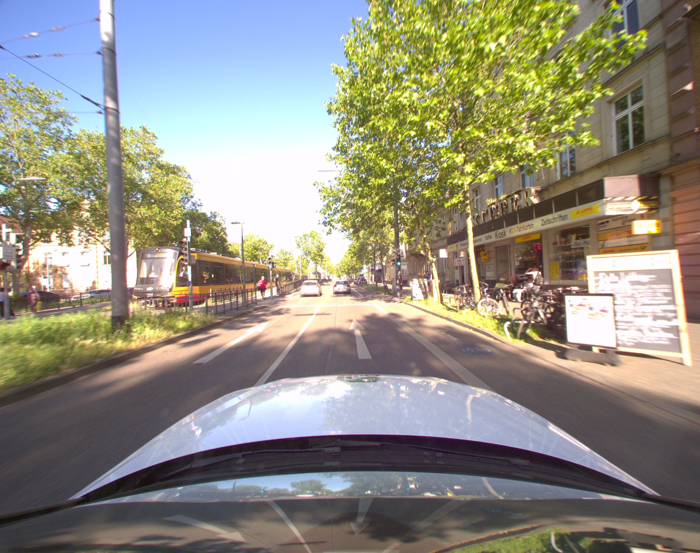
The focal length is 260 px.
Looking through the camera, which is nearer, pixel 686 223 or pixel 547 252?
pixel 686 223

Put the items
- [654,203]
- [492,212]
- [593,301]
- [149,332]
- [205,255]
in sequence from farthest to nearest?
[205,255]
[492,212]
[654,203]
[149,332]
[593,301]

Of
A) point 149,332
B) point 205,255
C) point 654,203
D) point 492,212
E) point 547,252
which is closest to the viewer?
point 149,332

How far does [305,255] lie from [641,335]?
47007 mm

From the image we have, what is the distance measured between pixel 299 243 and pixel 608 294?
148ft

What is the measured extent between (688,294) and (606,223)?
3421 millimetres

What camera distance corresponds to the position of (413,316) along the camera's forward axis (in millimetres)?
10105

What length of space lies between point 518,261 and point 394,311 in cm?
827

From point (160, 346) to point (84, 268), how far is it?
6294cm

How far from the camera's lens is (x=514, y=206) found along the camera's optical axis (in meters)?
14.8

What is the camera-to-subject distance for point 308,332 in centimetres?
737

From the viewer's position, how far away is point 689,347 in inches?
190

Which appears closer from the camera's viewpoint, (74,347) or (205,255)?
(74,347)

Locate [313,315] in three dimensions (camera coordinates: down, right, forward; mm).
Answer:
(1681, -1749, 10959)

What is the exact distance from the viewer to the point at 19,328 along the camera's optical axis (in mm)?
5710

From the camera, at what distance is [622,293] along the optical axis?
4.82 m

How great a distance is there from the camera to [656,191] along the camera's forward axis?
8203 mm

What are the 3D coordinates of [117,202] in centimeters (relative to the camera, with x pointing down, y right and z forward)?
(-183, -611, 674)

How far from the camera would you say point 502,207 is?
13.6m

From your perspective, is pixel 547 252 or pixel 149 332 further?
pixel 547 252

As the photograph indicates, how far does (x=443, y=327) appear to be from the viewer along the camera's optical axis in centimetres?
762

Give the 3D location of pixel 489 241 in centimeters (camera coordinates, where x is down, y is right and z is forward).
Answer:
(-182, 736, 1430)

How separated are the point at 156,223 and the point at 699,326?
49.4 m
